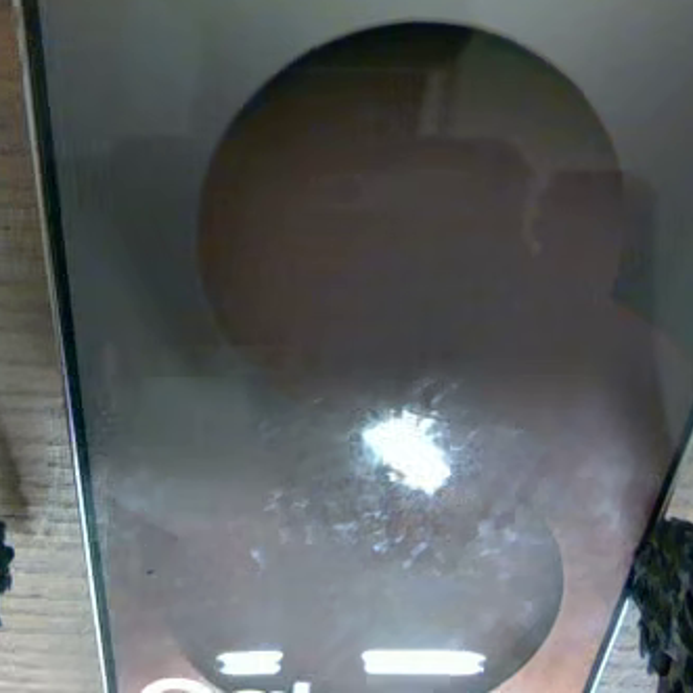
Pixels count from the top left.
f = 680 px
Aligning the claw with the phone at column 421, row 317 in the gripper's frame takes 1.4 cm right and 3.4 cm up.
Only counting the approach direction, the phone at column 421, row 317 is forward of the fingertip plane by 0.8 cm.
